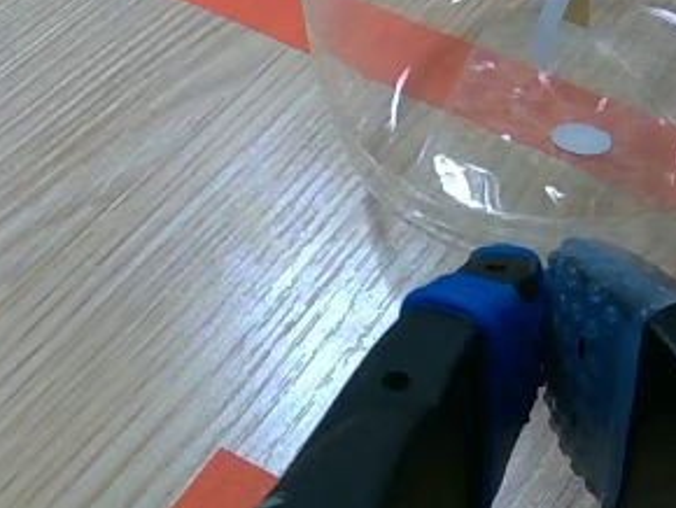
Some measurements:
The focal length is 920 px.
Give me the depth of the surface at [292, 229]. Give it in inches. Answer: 7.2in
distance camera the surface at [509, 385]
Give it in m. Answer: 0.141m
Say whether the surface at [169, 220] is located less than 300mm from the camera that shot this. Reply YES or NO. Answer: YES
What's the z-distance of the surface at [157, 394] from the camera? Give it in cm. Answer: 16.5cm
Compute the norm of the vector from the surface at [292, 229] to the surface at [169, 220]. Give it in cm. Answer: 2.6cm
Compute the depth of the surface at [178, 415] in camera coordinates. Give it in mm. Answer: 162mm
